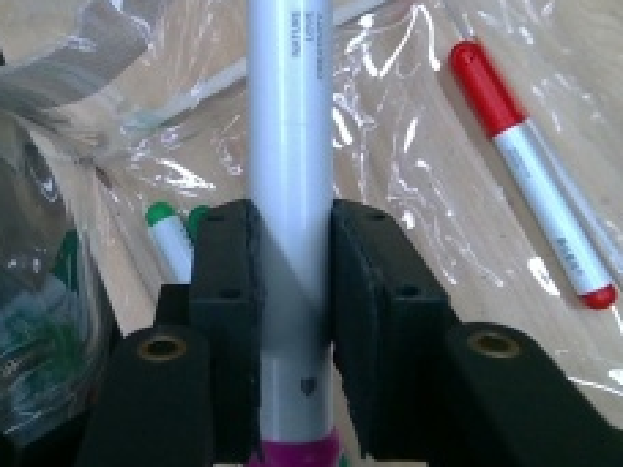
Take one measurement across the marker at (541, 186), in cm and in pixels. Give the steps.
Actual size ≈ 13.6 cm
Endpoints: (460, 42), (609, 306)
Size in pixels = √((609 − 460)² + (306 − 42)²) = 303 px
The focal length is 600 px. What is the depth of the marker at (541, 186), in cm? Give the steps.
Distance = focal length × actual size / size in pixels = 600 × 13.6 / 303 = 26.9 cm
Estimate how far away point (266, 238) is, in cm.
11.4
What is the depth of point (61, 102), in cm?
14.1
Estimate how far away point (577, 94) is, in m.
0.285
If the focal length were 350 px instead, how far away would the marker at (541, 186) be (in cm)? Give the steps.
Distance = focal length × actual size / size in pixels = 350 × 13.6 / 303 = 15.7 cm
